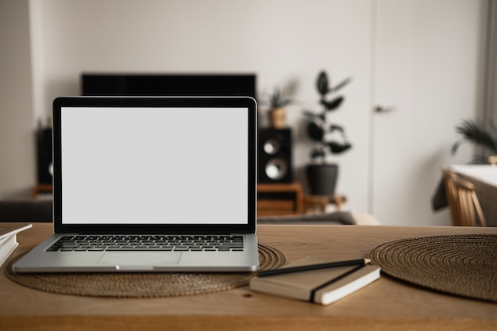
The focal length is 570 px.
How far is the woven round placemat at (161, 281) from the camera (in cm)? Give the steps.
Edges: (5, 274), (286, 263)
Real size ≈ 36.2 cm
Apparent size = √((286 − 5)² + (274 − 263)²) = 281 px
Depth = focal length × real size ÷ apparent size = 570 × 36.2 ÷ 281 = 73.4 cm
